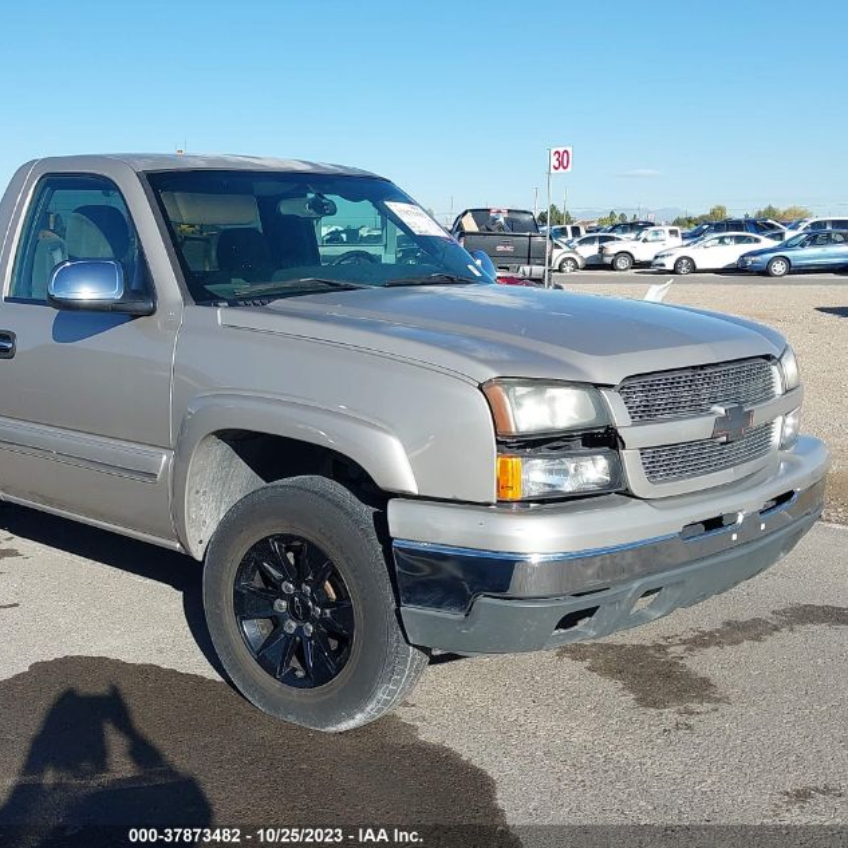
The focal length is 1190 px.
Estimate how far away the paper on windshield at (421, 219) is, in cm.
560.5
